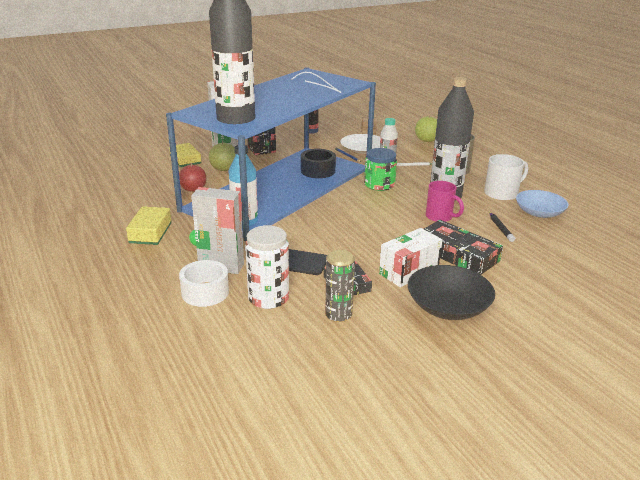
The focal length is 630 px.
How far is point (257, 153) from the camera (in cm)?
189.3
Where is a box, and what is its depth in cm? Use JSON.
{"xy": [466, 247], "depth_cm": 136.2}
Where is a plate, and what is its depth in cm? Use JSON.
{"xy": [359, 142], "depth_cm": 198.6}
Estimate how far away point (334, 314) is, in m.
1.184
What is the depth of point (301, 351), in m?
1.122
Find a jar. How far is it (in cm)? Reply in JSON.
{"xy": [380, 169], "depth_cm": 165.6}
